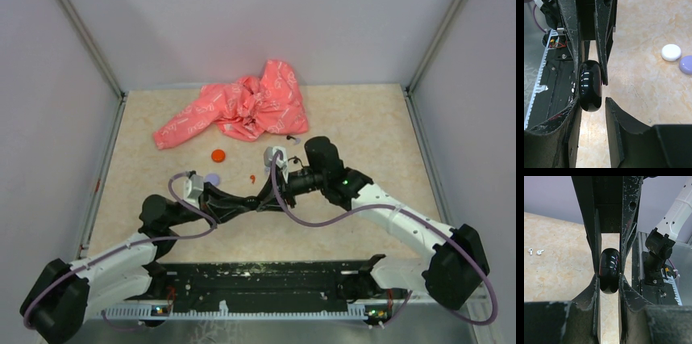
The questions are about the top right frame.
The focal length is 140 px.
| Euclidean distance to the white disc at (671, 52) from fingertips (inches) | 12.0 |
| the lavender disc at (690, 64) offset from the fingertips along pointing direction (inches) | 6.7 |
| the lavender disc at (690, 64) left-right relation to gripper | right |
